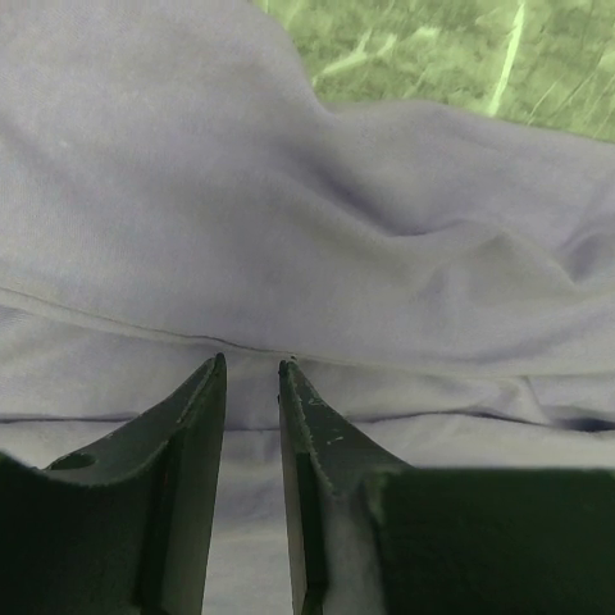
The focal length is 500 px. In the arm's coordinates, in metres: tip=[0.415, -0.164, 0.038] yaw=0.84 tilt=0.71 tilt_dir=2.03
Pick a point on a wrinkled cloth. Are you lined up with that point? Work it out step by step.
Wrinkled cloth: pixel (117, 192)
Spot straight below the gripper: (234, 350)
Gap right in the picture ~ -0.035 m
Gap up in the picture ~ 0.052 m
Picture right, in the arm's axes = (cos(yaw), sin(yaw)) = (cos(0.84), sin(0.84)) = (0.667, 0.745)
Picture up, in the arm's axes = (-sin(yaw), cos(yaw)) = (-0.745, 0.667)
Move = gap right * picture right + gap up * picture up = -0.035 * (0.667, 0.745) + 0.052 * (-0.745, 0.667) = (-0.062, 0.009) m
Target = tip + move = (0.415, -0.164) + (-0.062, 0.009) = (0.353, -0.155) m
Distance to move = sqrt((-0.062)**2 + 0.009**2) = 0.063 m
Lined up (within 0.02 m)? 0.063 >= 0.02, so no
